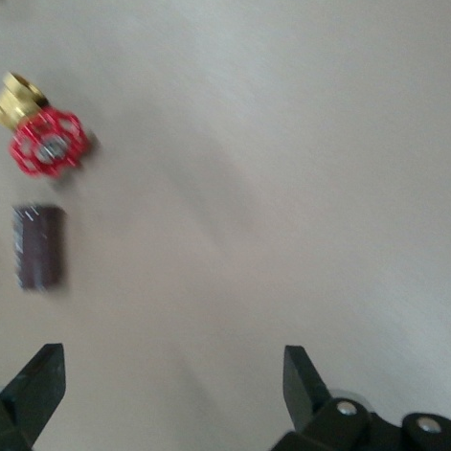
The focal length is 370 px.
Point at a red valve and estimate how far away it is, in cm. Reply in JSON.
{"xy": [47, 148], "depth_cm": 24.2}
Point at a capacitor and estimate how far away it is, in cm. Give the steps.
Pixel: (38, 245)
Opposite edges: (38, 205), (38, 290)
Size in pixels = 290 - 205 = 85 px
True size ≈ 6.2 cm
Depth = focal length × true size / size in pixels = 370 × 6.2 / 85 = 27.0 cm
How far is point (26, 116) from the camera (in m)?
0.255
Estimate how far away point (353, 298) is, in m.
0.244
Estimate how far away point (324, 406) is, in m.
0.107
